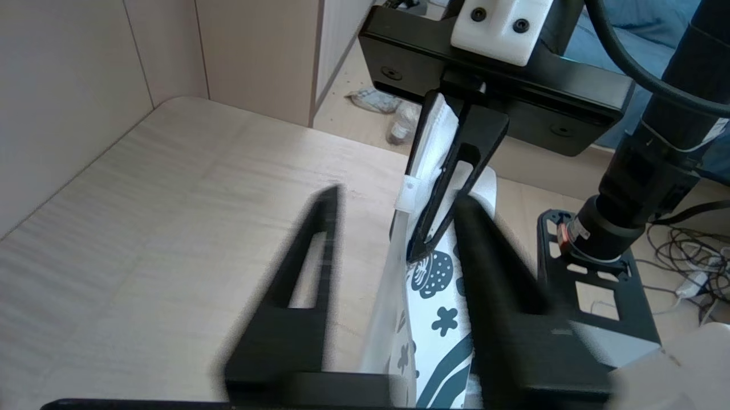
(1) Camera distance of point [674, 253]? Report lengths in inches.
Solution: 57.7 inches.
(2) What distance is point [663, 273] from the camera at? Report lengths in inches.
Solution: 54.9 inches.
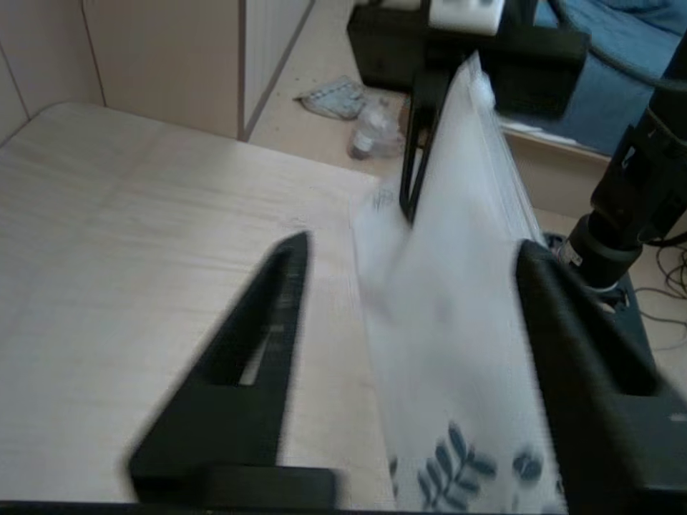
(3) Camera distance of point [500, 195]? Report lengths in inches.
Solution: 6.2 inches.
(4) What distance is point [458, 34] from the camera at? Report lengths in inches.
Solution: 8.1 inches.
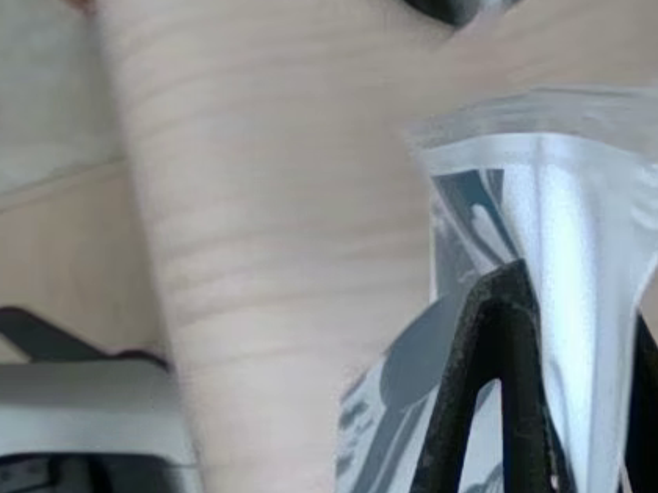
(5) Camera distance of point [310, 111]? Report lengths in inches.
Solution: 13.0 inches.
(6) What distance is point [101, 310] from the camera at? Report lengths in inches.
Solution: 47.9 inches.
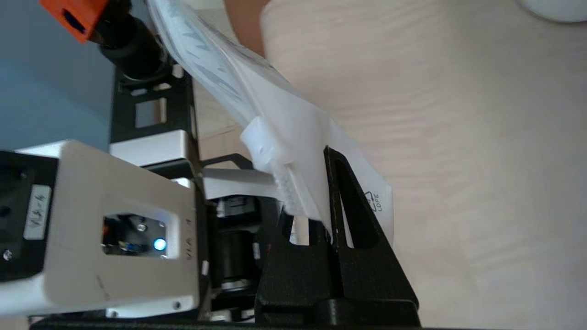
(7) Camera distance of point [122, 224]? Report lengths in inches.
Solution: 19.0 inches.
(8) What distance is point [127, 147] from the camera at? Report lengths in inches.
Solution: 19.9 inches.
